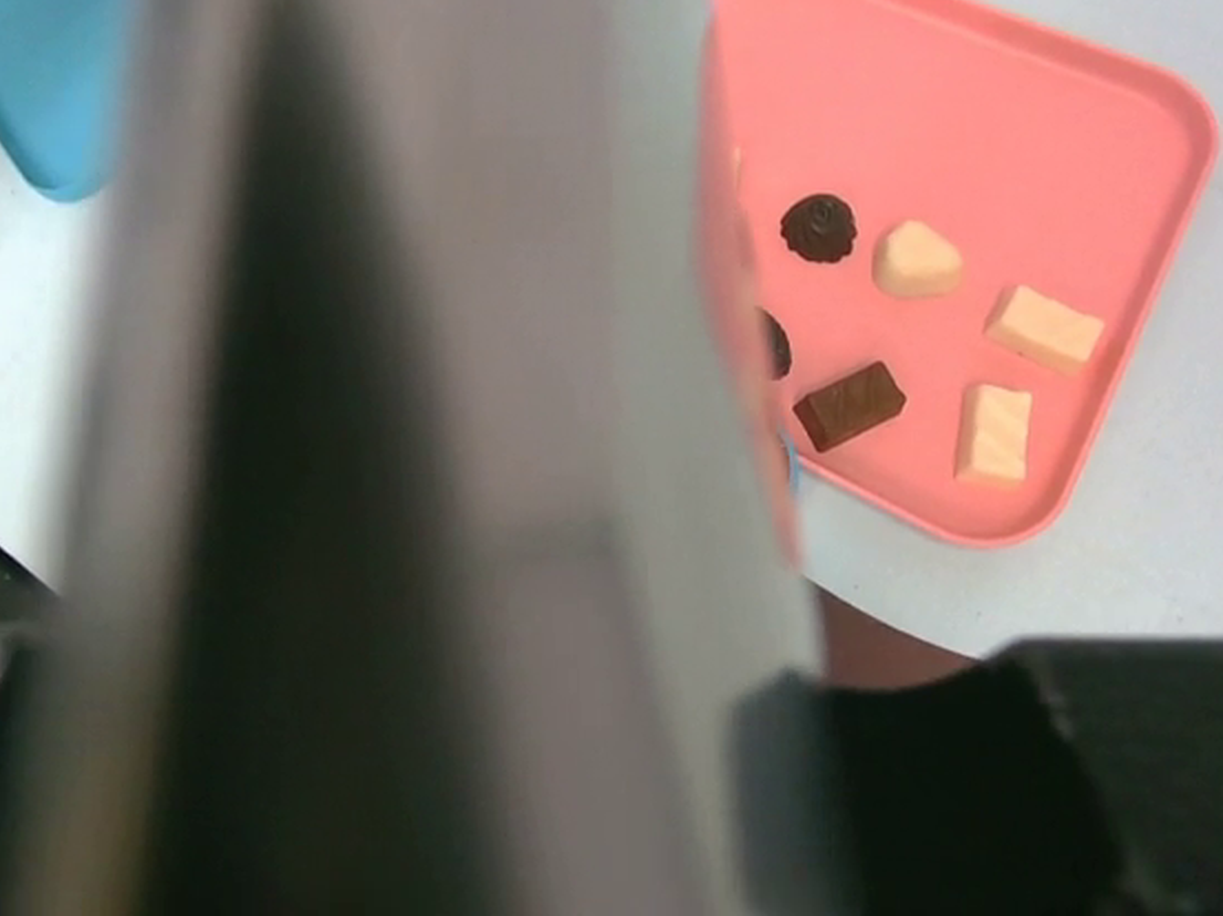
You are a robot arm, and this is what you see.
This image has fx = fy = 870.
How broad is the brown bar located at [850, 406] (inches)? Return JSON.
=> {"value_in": 0.8}
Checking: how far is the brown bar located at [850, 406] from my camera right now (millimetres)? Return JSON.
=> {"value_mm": 319}
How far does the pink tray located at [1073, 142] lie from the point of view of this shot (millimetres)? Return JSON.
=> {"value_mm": 354}
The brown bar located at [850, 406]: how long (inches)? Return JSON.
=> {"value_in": 1.5}
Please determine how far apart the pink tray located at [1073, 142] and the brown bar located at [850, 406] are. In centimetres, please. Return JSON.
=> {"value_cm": 15.5}
